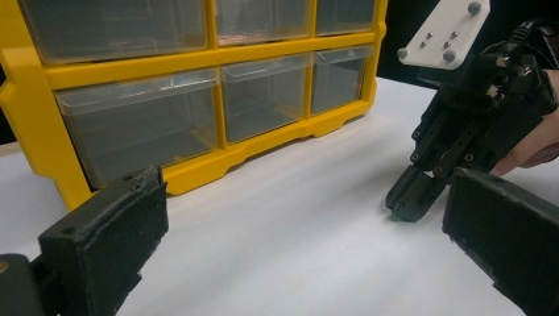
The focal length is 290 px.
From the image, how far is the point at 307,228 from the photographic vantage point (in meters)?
0.232

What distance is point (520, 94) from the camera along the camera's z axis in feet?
0.605

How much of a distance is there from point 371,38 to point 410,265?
29.3cm

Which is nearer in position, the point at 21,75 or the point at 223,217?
the point at 21,75

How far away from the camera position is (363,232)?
22.9cm

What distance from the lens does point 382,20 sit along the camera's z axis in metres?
0.380

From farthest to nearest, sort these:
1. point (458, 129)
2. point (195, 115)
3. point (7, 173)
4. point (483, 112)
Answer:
1. point (7, 173)
2. point (195, 115)
3. point (458, 129)
4. point (483, 112)

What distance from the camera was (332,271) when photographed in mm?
197

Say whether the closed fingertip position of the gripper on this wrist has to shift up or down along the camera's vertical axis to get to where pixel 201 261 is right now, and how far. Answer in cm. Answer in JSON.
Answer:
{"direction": "down", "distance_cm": 6.6}

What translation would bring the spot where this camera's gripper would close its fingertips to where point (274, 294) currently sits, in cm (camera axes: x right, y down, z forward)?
(-1.2, 7.9, 6.8)

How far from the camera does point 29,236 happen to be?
0.720 ft

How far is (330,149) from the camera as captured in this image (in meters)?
0.347

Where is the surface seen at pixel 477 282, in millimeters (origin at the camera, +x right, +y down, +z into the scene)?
(134, 84, 191)

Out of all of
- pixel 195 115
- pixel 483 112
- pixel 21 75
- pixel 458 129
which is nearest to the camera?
pixel 21 75

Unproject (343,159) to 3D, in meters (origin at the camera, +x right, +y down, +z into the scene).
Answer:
(0.073, 0.002, 0.327)

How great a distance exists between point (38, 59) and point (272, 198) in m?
0.192

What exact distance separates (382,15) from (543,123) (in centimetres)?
24.5

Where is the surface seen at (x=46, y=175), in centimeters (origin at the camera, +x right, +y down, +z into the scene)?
(-15.4, 1.2, 18.8)

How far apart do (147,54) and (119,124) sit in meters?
0.058

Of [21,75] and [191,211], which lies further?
[191,211]

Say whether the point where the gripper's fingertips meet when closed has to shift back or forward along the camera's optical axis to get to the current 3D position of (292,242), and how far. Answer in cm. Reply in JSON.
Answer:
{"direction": "forward", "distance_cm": 10.6}

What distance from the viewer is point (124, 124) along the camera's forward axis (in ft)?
0.730

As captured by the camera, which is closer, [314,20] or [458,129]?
[458,129]

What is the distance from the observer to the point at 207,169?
10.84 inches

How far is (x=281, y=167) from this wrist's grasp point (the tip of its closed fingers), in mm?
197

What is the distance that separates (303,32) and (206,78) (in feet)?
0.419

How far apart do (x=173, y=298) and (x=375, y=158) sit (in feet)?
0.818
